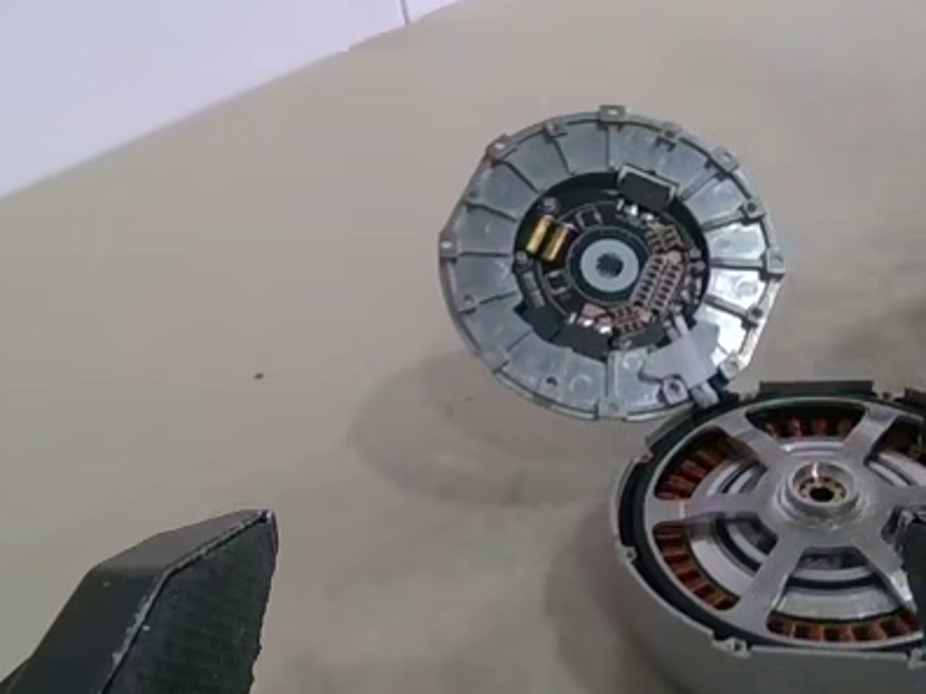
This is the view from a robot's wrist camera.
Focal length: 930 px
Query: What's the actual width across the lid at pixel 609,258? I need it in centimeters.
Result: roughly 8.2 cm
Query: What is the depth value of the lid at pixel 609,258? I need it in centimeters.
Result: roughly 23.1 cm
